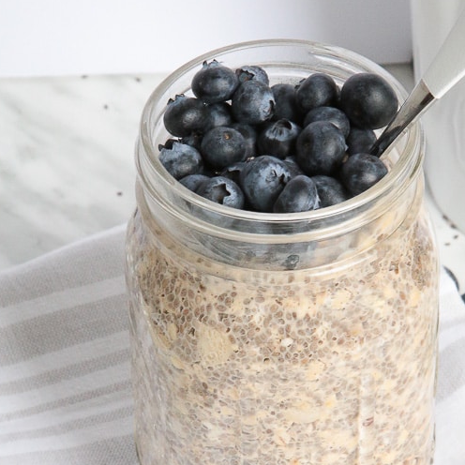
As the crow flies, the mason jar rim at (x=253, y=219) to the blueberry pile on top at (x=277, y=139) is 0.030 m.
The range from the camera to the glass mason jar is 0.440 m.
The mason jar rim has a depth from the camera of 0.416 m.
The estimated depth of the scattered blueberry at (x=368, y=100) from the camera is 0.439 m.
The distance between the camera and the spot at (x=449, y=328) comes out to 0.572 m.
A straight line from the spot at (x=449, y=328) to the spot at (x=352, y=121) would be 0.141 m long.
